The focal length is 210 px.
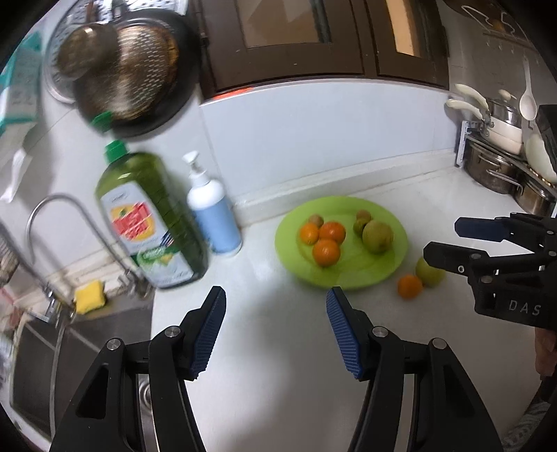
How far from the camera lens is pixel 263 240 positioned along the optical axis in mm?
392

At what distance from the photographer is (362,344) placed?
0.227 ft

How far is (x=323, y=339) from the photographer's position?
23.2 centimetres

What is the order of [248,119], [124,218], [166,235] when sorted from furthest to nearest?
[248,119]
[166,235]
[124,218]

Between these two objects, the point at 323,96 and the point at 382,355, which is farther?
the point at 323,96

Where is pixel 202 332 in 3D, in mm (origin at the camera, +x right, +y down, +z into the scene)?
(-30, 39, 77)

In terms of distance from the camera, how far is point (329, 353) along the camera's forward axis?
0.217 m

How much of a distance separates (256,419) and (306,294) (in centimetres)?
18.0

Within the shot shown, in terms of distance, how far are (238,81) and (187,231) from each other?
0.298 meters

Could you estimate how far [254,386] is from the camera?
0.199 meters

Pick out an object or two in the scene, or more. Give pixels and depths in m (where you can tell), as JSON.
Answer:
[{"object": "green plate", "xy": [352, 276], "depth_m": 0.280}, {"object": "yellow sponge", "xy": [88, 292]}, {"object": "white-and-blue pump bottle", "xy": [214, 212], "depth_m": 0.306}, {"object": "green dish-soap bottle", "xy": [149, 222], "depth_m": 0.247}, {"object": "yellow-green pear", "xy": [377, 235], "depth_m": 0.287}, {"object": "faucet", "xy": [100, 232], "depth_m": 0.262}]

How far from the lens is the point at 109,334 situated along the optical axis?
0.946 feet

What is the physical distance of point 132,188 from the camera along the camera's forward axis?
21.3cm

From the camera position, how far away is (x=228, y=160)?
1.174 feet

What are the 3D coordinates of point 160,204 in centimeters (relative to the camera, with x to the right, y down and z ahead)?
(-15.0, -4.1, 24.8)

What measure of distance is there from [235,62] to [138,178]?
28.7 centimetres

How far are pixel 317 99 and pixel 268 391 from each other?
0.452 meters

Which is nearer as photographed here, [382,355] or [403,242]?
[382,355]
